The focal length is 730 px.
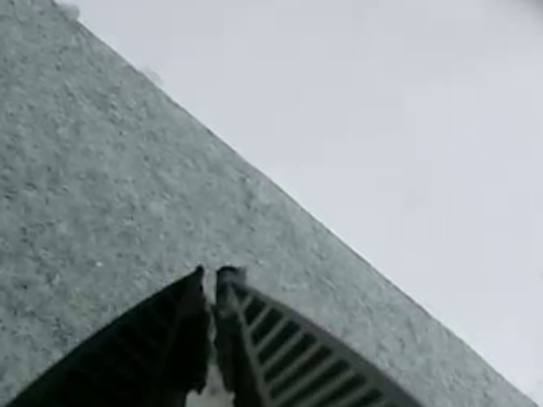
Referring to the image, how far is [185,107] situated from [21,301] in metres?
0.224

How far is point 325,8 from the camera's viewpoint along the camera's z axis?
424mm

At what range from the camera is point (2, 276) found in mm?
259

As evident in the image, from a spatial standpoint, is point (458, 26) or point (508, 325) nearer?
point (458, 26)

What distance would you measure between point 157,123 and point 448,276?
0.247 meters

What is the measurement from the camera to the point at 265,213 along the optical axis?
1.479 ft

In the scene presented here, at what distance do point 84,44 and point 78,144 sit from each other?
93 millimetres

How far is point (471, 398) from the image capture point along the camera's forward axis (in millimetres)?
512

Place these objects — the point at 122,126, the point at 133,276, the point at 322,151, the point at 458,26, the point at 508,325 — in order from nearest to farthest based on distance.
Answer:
the point at 133,276
the point at 122,126
the point at 458,26
the point at 322,151
the point at 508,325

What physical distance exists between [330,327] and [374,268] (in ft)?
0.368

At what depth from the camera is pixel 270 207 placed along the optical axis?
18.24 inches

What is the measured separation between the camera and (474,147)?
475 mm

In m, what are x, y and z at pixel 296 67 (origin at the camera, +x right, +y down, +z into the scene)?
(0.015, -0.084, 0.445)

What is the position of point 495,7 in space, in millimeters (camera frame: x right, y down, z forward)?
(129, -113, 423)

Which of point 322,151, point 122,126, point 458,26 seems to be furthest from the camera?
point 322,151

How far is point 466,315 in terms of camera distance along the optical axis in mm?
556

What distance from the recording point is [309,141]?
0.473m

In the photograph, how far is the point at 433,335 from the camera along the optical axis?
534mm

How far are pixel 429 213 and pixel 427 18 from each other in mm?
140

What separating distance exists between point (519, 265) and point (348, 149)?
159mm

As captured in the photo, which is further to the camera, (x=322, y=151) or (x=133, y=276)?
(x=322, y=151)

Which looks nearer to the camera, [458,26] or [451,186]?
[458,26]

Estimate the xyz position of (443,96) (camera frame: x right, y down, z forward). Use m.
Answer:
(0.107, -0.067, 0.455)
